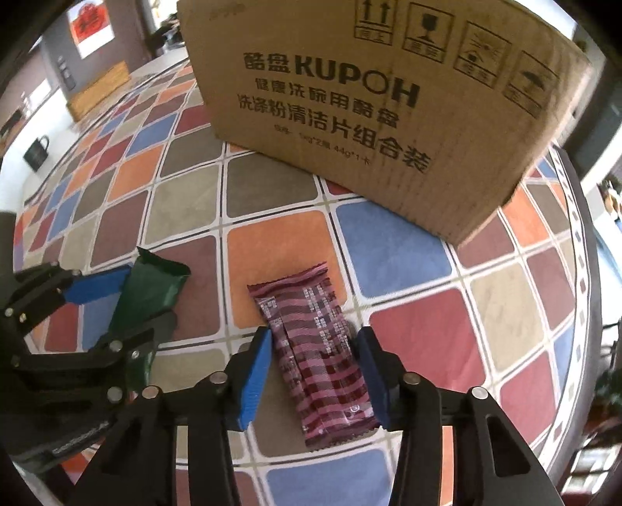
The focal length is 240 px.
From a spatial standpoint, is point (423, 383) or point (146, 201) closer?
point (423, 383)

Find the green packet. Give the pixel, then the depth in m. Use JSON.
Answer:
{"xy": [148, 296], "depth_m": 0.124}

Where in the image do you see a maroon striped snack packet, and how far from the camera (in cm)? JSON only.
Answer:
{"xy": [315, 350], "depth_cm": 11.6}

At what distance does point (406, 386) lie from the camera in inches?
2.76

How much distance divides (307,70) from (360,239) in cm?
10.5

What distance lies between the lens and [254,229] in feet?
0.50

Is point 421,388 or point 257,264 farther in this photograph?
point 257,264

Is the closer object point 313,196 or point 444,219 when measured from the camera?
point 444,219

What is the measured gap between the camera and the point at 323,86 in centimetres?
9.5

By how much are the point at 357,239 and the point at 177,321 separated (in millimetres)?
124

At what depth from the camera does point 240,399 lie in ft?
0.22

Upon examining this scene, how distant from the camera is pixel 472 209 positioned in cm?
10.6

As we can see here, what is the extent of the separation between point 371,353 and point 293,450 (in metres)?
0.07

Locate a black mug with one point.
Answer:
(37, 149)

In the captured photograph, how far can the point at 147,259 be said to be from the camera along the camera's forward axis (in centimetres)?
13.4

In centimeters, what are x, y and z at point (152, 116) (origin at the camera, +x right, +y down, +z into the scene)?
(-24.7, -23.1, 24.6)

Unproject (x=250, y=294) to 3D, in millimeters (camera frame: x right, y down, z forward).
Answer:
(-37, 15, 135)

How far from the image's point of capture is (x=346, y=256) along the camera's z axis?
0.14 meters

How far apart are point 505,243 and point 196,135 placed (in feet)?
1.02

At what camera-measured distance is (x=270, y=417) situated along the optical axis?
0.11m
